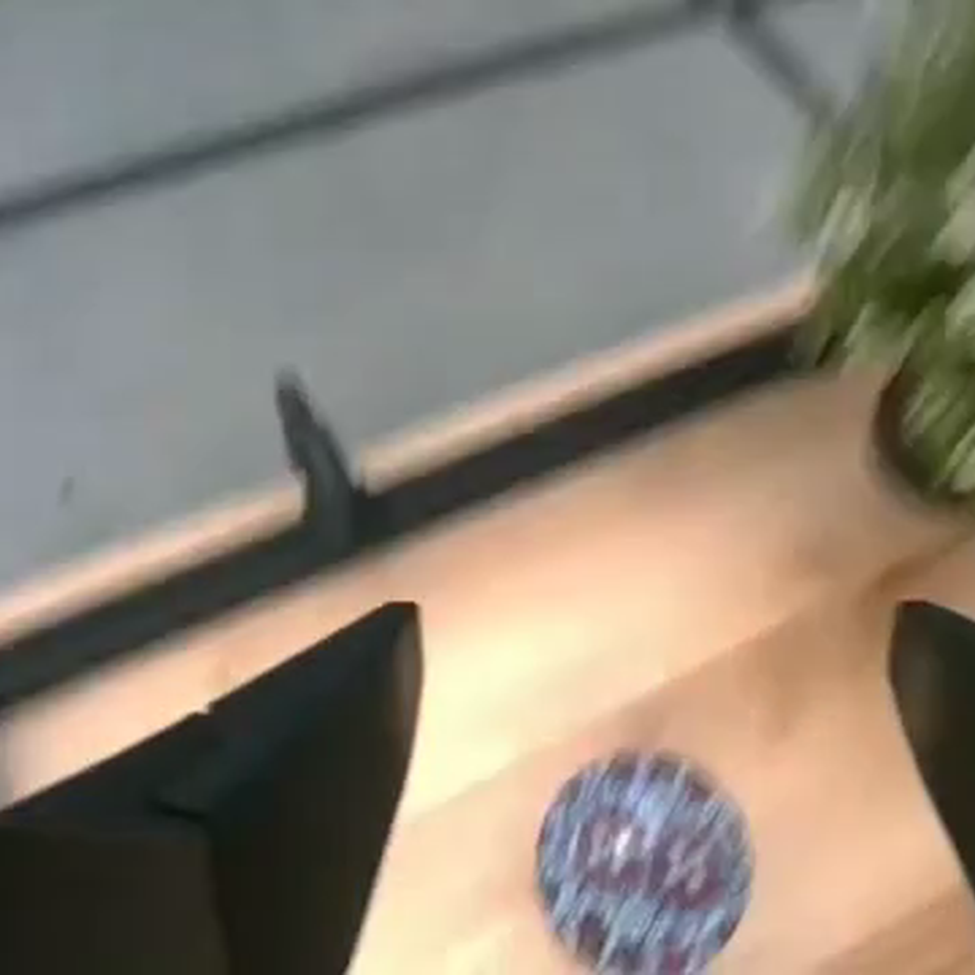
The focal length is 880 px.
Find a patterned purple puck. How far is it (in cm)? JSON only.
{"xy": [645, 849], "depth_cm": 24.5}
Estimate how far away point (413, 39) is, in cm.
185.6
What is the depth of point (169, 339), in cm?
142.3
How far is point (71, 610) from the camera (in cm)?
30.7
